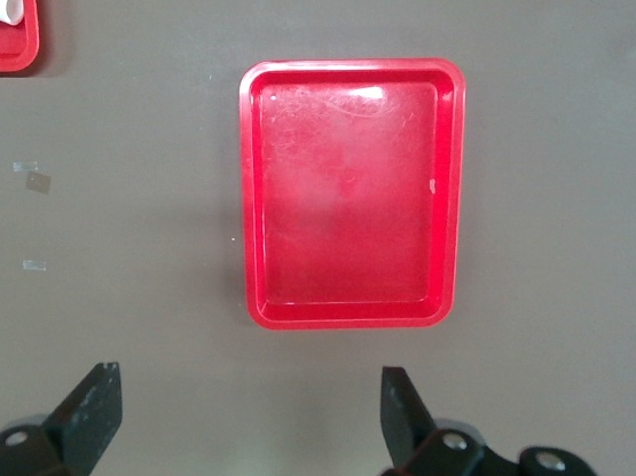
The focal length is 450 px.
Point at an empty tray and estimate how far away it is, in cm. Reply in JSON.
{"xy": [350, 68], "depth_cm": 51.5}
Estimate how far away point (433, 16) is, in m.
0.523
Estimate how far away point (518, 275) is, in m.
0.585
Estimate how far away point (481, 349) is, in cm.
60.6
